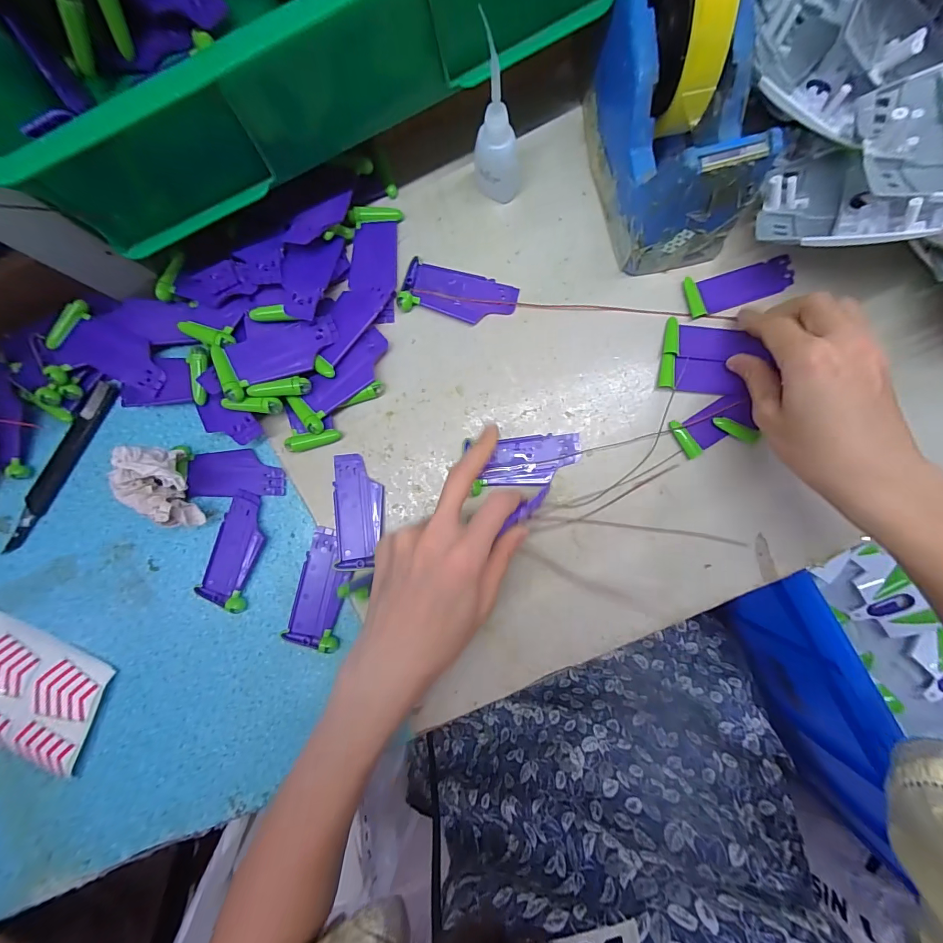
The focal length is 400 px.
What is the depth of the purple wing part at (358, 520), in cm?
31.4
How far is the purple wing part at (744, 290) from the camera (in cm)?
30.2
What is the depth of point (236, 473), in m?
0.320
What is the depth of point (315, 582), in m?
0.306
